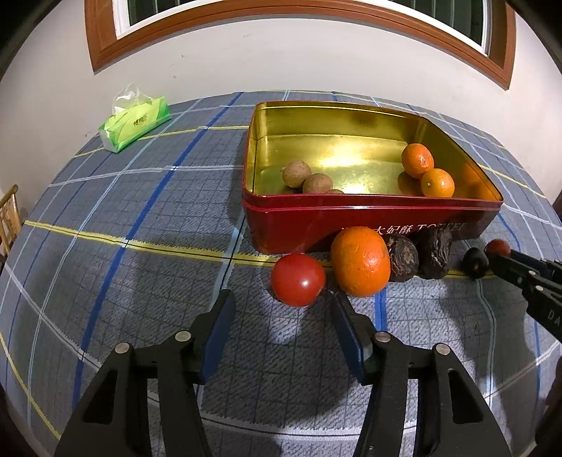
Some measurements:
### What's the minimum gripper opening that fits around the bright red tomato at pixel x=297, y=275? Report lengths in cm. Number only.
2.9

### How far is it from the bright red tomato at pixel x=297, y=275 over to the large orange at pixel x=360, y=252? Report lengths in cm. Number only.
3.5

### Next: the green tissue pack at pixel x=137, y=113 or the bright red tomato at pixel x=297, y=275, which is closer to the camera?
bright red tomato

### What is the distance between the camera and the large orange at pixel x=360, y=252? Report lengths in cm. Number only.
10.6

